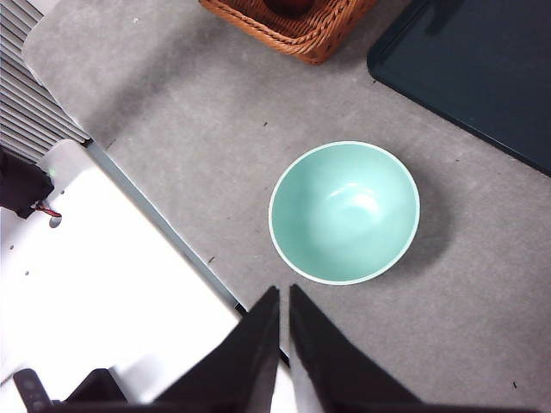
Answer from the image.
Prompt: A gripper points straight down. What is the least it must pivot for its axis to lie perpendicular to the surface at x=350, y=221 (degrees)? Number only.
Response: 2

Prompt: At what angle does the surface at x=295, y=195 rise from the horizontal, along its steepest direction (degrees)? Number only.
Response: 59

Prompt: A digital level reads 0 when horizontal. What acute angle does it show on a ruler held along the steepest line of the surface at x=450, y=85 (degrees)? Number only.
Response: 1

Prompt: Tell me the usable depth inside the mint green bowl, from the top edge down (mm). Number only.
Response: 45

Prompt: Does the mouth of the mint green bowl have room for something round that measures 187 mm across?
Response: Nope

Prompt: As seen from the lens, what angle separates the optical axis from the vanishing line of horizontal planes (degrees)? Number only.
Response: 62

